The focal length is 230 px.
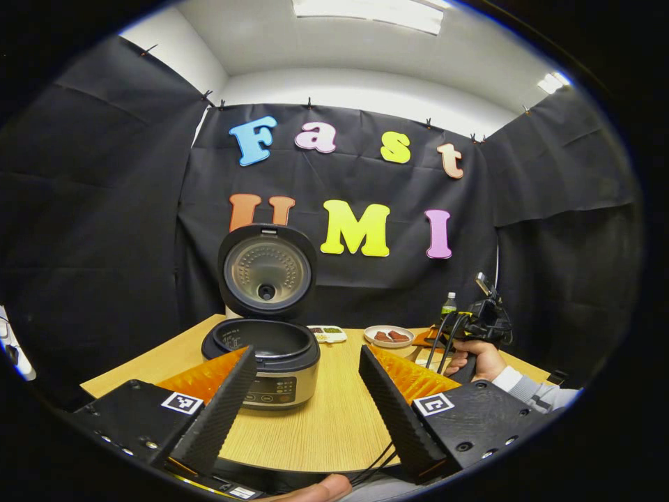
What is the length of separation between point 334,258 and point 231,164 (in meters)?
0.763

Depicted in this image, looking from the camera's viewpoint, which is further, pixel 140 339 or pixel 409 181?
pixel 409 181

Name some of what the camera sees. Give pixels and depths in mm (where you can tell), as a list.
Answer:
- rice cooker (269, 357): 315 mm
- wooden table (325, 425)

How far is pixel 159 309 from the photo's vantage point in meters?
0.773

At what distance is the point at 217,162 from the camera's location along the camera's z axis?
960 millimetres

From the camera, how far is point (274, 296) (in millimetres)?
510

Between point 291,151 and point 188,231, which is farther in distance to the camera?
point 291,151

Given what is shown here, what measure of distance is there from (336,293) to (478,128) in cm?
164.0

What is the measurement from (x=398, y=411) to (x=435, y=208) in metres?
1.156

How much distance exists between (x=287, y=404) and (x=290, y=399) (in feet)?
0.044

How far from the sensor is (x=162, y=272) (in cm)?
80.6

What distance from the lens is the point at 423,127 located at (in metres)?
1.076

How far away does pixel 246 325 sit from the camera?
1.531ft

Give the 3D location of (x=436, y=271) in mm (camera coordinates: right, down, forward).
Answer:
(524, 117, 1051)

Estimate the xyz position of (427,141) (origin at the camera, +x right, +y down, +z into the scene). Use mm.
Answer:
(553, -716, 1070)

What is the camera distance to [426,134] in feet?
3.521

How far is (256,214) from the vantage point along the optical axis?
996 mm

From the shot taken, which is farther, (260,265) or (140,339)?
(140,339)
